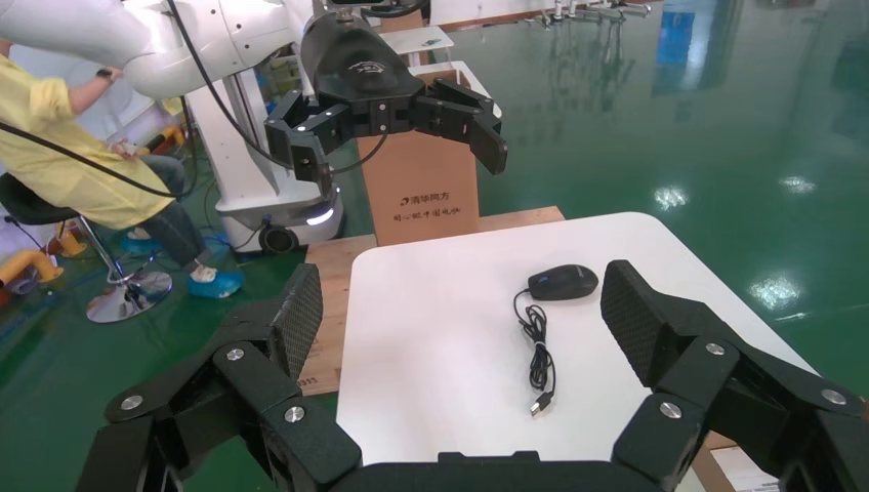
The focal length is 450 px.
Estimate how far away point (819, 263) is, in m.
1.716
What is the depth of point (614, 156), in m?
2.498
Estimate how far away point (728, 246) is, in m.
1.830
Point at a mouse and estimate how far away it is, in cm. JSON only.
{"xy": [566, 282], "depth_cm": 68.0}
